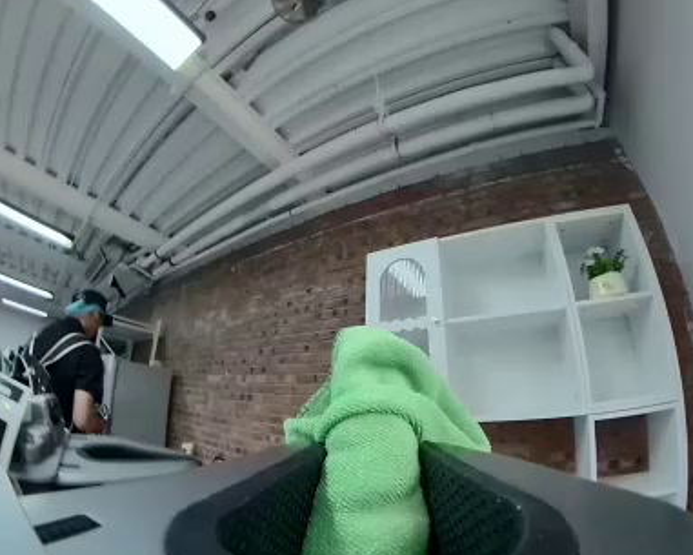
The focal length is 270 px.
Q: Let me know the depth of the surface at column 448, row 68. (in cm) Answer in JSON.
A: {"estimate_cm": 115.7}
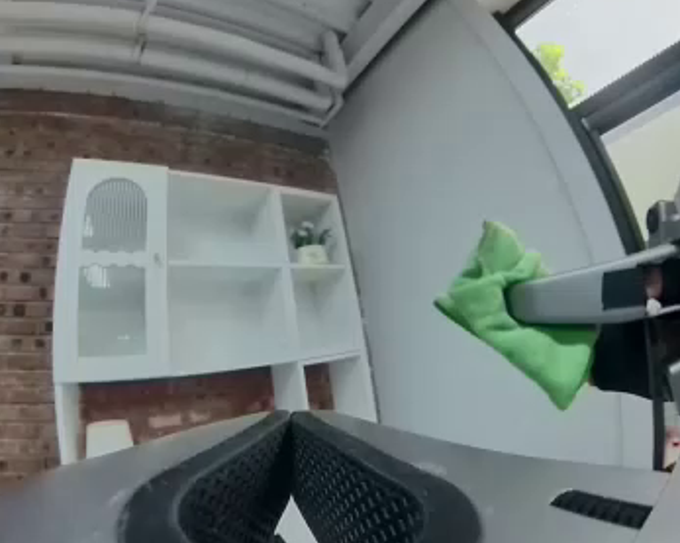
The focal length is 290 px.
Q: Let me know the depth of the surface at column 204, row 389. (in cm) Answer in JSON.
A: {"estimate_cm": 98.6}
